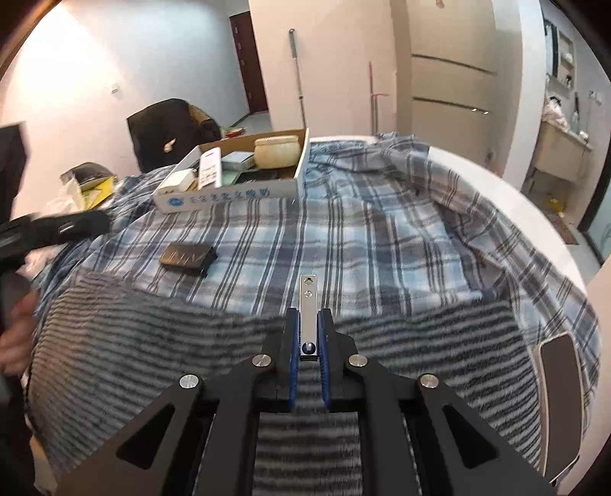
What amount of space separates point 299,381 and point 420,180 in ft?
0.910

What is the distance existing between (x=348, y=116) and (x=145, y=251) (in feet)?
5.367

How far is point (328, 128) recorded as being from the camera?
1.556m

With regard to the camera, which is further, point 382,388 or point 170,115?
point 170,115

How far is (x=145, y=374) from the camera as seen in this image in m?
0.130

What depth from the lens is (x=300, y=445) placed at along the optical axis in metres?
0.095

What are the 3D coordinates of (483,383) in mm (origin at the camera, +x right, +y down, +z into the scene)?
(110, 79, 96)

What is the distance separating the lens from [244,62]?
10.041 ft

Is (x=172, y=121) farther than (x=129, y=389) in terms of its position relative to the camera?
Yes

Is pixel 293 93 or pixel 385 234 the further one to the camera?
pixel 293 93

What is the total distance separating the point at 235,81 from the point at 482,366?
4520 mm

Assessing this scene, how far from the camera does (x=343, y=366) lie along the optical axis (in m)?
0.076

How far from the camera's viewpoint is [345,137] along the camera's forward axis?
464 millimetres

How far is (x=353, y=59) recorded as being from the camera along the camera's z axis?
3.737 feet

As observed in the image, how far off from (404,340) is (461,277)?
113 mm

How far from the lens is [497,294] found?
0.155 m

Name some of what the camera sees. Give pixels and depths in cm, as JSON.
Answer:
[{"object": "grey-and-dark striped fleece blanket", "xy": [152, 336], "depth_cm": 15.5}, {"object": "metal clip", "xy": [308, 305], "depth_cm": 12.0}, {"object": "cloth", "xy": [382, 228], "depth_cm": 24.1}]

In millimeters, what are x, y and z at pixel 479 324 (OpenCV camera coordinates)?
(121, 48, 123)
